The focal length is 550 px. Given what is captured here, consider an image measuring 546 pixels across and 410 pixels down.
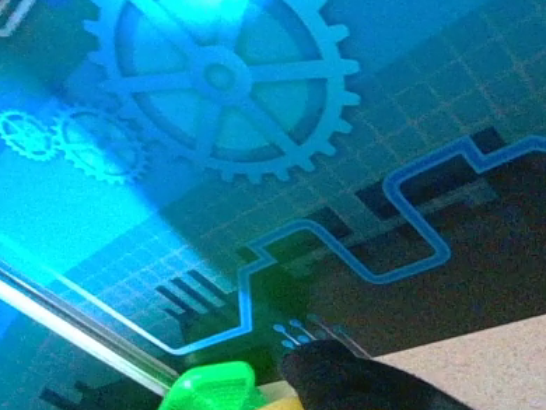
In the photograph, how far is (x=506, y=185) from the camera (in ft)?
1.840

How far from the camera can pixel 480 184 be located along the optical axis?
57.0 cm

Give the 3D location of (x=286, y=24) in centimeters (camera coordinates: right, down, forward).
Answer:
(1.3, -16.5, 50.7)

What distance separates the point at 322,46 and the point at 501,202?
0.255 metres

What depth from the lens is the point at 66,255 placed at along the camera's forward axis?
0.885 m

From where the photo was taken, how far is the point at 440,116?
52.8cm

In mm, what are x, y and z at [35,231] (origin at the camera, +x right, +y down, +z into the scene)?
(-362, 41, 859)

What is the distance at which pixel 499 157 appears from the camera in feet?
1.772

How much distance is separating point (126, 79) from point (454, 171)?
14.34 inches

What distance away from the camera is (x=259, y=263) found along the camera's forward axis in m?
0.770

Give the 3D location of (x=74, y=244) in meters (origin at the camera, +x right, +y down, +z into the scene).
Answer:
(-0.302, 0.061, 0.857)

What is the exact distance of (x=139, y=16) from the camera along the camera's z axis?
1.786 ft

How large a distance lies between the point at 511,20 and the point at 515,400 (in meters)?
0.439

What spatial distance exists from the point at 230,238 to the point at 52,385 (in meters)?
0.465

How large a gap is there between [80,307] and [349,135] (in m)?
0.646

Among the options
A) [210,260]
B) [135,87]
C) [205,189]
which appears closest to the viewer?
[135,87]

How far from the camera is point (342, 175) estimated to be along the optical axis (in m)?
0.617

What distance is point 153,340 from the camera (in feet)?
3.324

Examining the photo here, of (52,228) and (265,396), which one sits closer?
(52,228)

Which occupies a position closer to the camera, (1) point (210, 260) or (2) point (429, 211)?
(2) point (429, 211)

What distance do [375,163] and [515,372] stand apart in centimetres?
32.2

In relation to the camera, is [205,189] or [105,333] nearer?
[205,189]

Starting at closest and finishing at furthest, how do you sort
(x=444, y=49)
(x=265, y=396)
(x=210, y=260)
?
1. (x=444, y=49)
2. (x=210, y=260)
3. (x=265, y=396)
